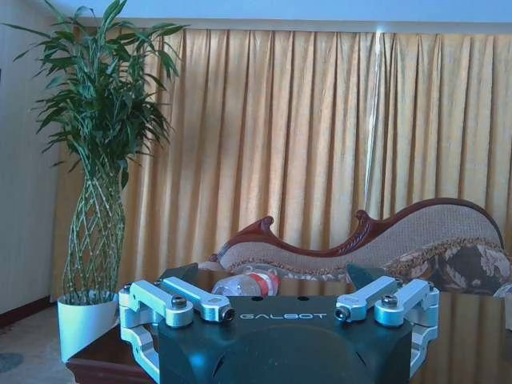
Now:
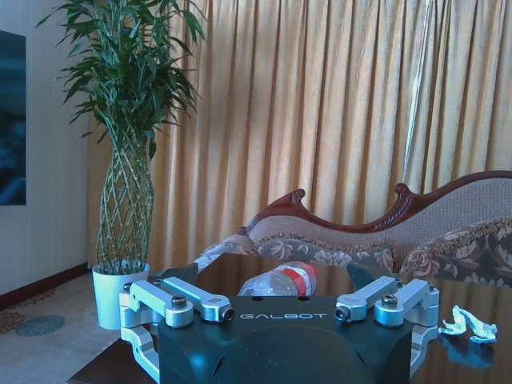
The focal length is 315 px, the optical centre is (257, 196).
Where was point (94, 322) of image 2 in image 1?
[56, 357]
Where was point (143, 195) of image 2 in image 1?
[114, 223]
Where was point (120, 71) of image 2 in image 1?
[96, 104]
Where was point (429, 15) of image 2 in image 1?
[379, 62]
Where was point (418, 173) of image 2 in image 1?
[377, 201]
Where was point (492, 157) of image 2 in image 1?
[440, 187]
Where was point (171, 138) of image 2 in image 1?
[144, 168]
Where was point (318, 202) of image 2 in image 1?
[286, 229]
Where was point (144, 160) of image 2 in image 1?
[116, 189]
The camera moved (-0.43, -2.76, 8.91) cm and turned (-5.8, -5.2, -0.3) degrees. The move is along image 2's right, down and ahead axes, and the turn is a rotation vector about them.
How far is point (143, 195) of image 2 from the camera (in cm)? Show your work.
Same point in image 1: (114, 223)
Lens distortion: small
Without the rotation = (114, 223) rotated by (5.8, 5.2, 0.3) degrees = (148, 190)
Parallax in x = 148 - 143 = 5 px, too small to triangulate
Estimated depth: about 188.3 cm
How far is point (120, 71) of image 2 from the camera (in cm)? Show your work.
Same point in image 1: (96, 104)
Lens distortion: small
Without the rotation = (96, 104) rotated by (5.8, 5.2, 0.3) degrees = (126, 72)
Parallax in x = 126 - 120 = 6 px, too small to triangulate
Estimated depth: about 165.0 cm
